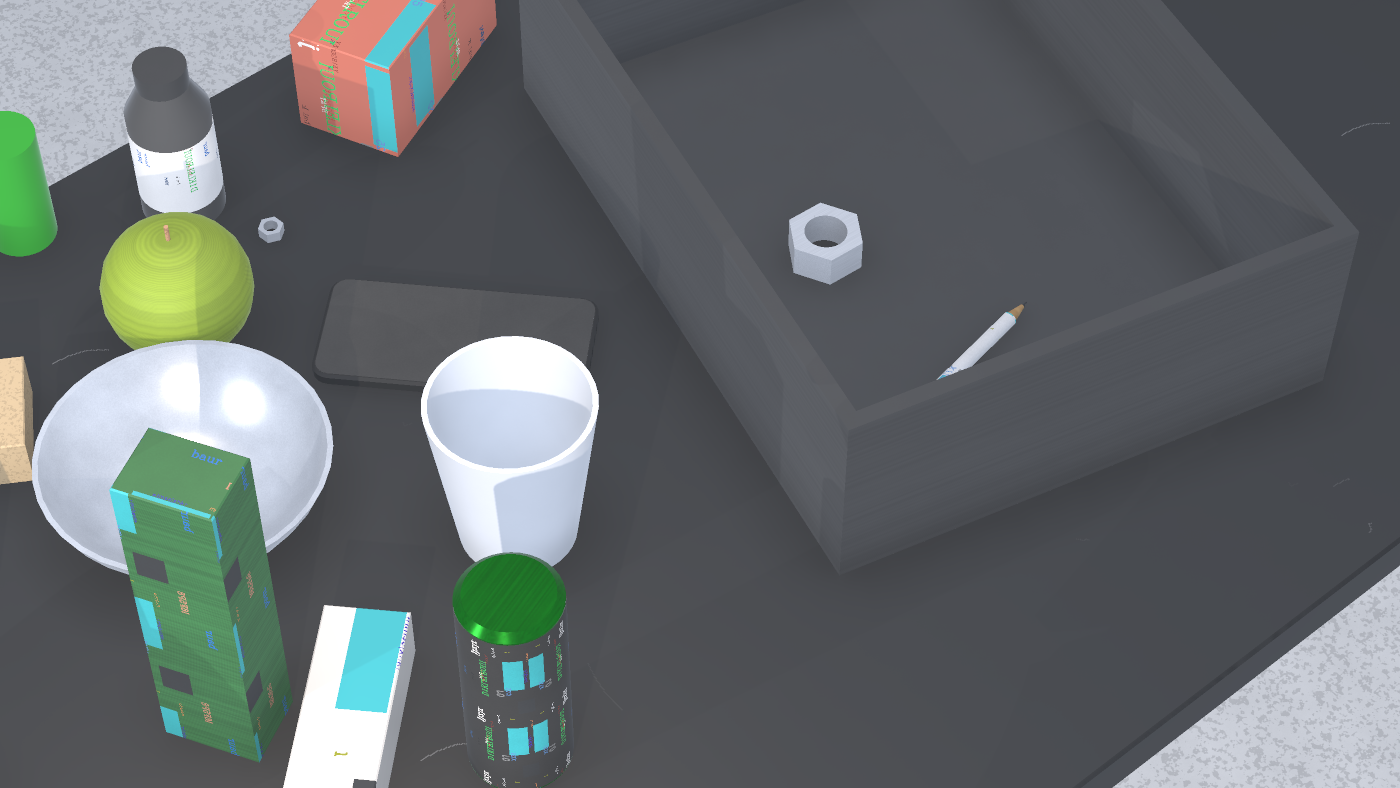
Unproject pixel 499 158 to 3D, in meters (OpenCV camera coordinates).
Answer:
(-0.117, -0.137, 1.798)

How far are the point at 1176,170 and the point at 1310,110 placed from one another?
0.129m

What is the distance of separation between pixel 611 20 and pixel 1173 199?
13.55 inches

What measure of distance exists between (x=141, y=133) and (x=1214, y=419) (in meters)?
0.608

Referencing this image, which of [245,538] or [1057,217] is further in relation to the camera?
[1057,217]

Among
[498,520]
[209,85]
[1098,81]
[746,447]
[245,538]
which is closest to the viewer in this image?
[245,538]

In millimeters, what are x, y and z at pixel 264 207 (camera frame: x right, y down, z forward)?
(-250, -107, 1773)

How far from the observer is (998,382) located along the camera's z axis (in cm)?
154.5

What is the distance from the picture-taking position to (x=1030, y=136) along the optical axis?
71.13 inches

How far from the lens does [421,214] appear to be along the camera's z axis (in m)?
1.770

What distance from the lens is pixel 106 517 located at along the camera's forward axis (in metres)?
1.620

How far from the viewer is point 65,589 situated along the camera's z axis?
1600 millimetres

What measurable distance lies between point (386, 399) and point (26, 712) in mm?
264

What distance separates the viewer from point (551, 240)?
1757mm

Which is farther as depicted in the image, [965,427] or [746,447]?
[746,447]

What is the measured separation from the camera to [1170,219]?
176.5cm

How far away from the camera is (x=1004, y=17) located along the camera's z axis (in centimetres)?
187.1
